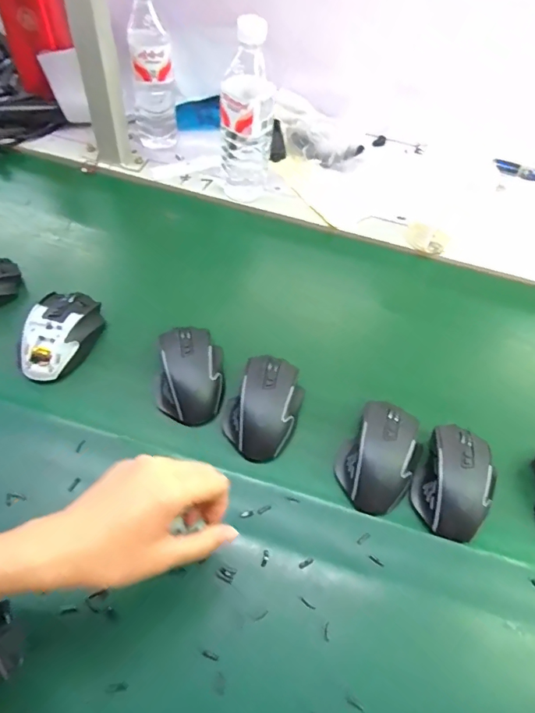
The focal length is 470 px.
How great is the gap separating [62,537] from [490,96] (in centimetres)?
96.8

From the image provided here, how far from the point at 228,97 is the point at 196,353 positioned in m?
0.339

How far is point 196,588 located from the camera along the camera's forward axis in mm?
396

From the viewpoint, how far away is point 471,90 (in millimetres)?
851

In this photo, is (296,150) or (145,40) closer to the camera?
(145,40)

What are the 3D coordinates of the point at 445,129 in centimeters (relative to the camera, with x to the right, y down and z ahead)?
(32.7, -41.8, 85.9)

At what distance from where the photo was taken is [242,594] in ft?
1.302

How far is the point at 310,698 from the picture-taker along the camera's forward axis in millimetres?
360

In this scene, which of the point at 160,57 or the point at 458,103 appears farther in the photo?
the point at 458,103

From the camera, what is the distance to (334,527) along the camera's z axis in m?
0.432

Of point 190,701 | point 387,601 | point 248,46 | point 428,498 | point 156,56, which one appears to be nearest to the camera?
point 190,701

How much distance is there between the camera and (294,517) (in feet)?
1.427

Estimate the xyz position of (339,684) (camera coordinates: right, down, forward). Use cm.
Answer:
(5.7, 25.8, 36.8)

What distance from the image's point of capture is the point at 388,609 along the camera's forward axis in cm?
40.0

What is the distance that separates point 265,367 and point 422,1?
2.468 ft

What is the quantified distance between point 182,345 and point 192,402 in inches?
2.49

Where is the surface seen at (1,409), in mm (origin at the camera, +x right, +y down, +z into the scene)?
(-277, 55, 487)

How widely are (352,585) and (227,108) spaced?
56.9 centimetres

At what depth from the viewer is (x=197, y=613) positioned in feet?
1.267

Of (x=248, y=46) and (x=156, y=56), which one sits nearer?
(x=248, y=46)

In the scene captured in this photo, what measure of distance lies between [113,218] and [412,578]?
66.0cm

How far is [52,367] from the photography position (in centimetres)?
49.9

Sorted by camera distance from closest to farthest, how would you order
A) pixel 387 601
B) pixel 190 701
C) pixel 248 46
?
pixel 190 701 → pixel 387 601 → pixel 248 46
